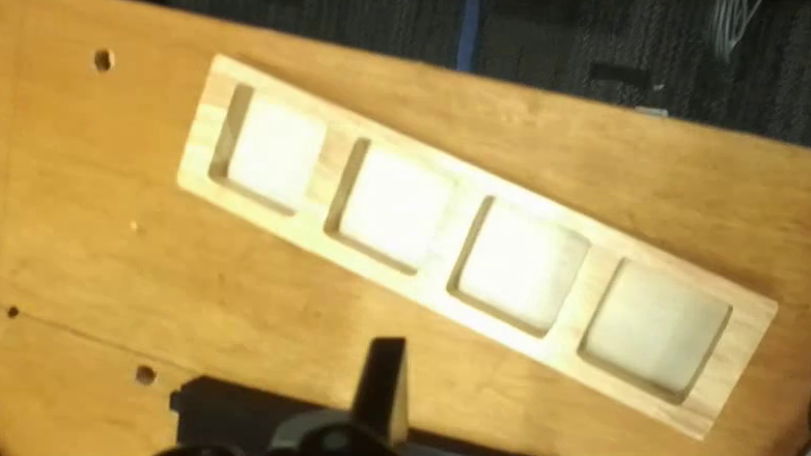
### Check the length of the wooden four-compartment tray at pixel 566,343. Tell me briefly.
The overall length of the wooden four-compartment tray at pixel 566,343 works out to 222mm.

